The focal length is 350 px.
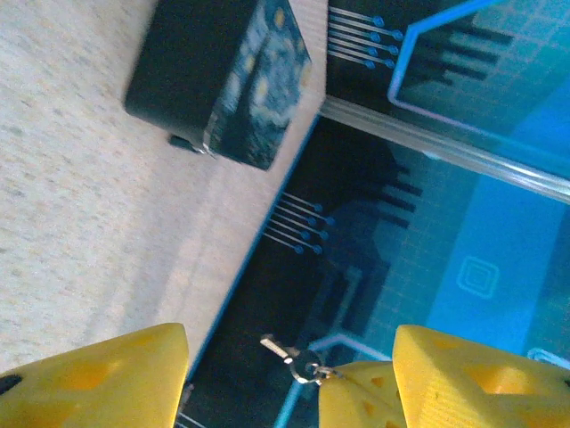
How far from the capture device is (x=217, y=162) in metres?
0.44

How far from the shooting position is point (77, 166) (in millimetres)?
237

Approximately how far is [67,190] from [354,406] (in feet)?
0.74

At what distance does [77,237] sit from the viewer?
264 mm

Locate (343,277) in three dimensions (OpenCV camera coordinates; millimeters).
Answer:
(132, 145, 786)

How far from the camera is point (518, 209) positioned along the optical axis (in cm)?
78.4

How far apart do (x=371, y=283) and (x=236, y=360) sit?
34.5cm

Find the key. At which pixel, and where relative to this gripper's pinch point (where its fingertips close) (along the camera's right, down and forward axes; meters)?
[298, 360], offset (0.005, 0.029, 0.056)

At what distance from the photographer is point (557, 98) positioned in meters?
0.59

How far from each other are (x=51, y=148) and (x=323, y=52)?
0.58m

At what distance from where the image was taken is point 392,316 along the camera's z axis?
2.473ft

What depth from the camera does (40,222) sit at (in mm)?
226

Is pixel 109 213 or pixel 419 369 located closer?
pixel 419 369

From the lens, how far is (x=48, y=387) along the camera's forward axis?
6.0 cm

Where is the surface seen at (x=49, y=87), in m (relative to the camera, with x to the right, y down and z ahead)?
(-0.135, -0.072, 0.196)

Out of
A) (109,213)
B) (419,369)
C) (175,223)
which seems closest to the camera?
(419,369)

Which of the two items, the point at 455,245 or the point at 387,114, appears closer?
the point at 455,245

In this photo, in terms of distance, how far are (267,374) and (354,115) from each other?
25.23 inches
